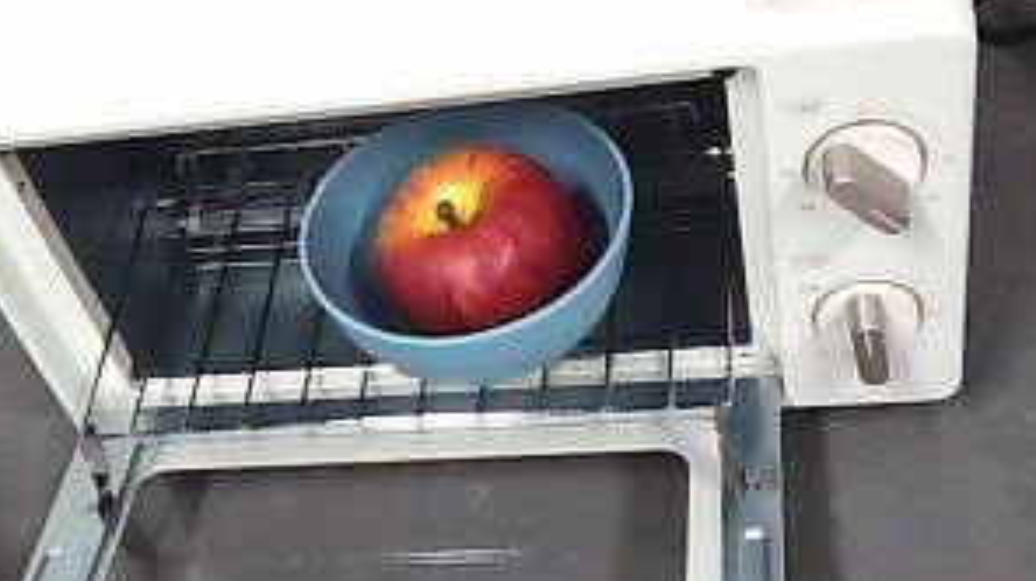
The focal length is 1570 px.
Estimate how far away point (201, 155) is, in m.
0.69
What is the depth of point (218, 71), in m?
0.53
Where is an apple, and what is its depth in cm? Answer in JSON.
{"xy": [481, 236], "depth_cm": 53.3}
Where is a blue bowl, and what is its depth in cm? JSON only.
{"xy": [551, 134], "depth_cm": 54.7}
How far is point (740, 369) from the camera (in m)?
0.60
